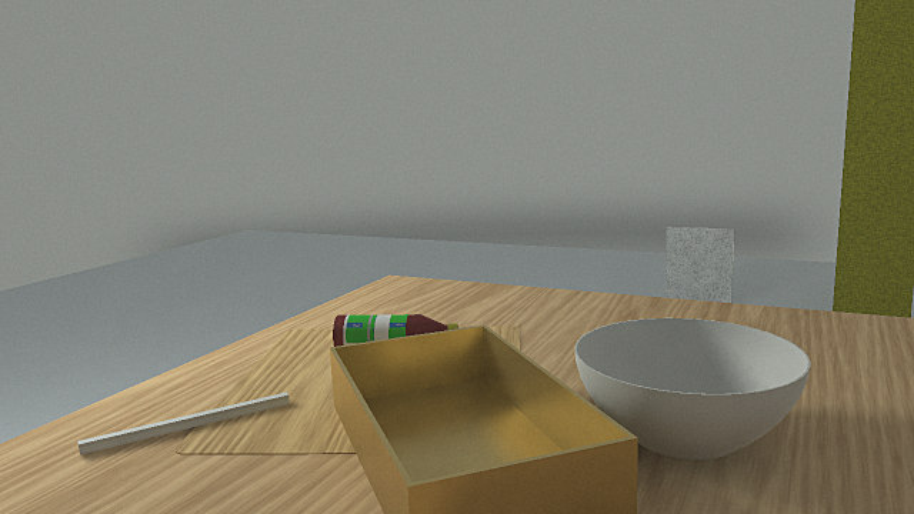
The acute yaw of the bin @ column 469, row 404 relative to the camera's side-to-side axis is 71 deg.
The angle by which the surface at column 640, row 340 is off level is 71 deg.
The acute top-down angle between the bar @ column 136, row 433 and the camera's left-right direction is 30 deg.
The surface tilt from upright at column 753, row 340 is 11 deg.
